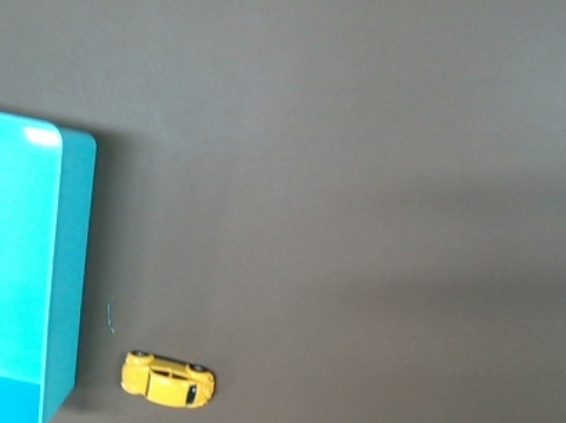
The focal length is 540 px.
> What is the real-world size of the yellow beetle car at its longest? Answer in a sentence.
That's around 106 millimetres.
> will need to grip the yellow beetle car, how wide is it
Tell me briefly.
About 49 millimetres.
